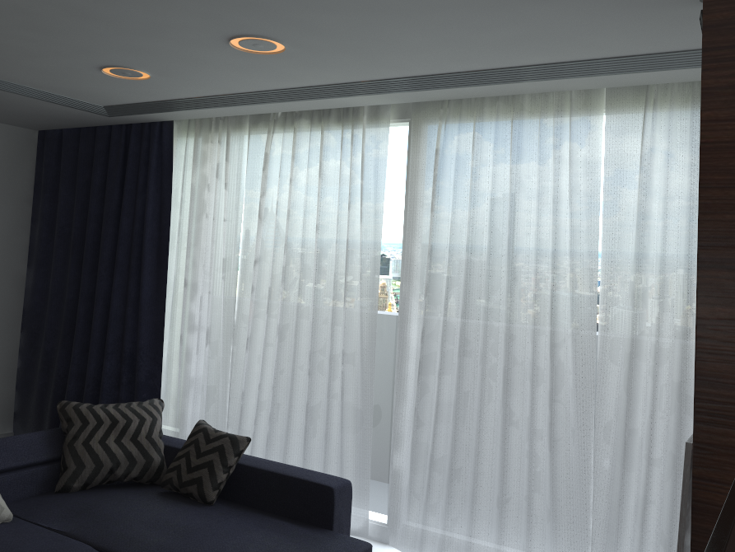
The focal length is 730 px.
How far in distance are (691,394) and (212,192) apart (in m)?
3.27

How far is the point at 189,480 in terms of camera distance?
155 inches

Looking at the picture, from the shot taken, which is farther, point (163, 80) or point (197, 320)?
point (197, 320)

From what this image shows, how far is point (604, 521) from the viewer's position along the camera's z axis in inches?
143

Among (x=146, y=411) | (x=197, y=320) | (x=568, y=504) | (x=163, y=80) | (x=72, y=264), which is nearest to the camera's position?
(x=568, y=504)

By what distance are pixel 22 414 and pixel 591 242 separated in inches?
185

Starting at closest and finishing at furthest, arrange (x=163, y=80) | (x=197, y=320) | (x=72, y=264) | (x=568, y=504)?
(x=568, y=504)
(x=163, y=80)
(x=197, y=320)
(x=72, y=264)

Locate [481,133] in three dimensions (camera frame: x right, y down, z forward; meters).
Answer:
(0.62, -0.78, 3.93)

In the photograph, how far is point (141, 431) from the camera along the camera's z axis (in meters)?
4.19

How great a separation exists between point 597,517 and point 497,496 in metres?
0.51

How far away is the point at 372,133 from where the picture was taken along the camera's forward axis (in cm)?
441

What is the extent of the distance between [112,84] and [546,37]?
255cm

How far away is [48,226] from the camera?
5.89 meters

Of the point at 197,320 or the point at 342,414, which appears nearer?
the point at 342,414

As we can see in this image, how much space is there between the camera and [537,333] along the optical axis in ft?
12.4

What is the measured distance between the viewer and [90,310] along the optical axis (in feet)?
18.4

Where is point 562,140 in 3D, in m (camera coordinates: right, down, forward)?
(1.01, -0.70, 3.70)

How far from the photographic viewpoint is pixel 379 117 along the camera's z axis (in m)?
4.36

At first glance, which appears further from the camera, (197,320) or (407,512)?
(197,320)

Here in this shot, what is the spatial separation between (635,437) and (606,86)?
1.71m

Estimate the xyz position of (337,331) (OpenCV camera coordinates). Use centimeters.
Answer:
(-18, 34, 450)

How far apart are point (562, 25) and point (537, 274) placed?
1.45 m

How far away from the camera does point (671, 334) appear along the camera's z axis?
349 centimetres
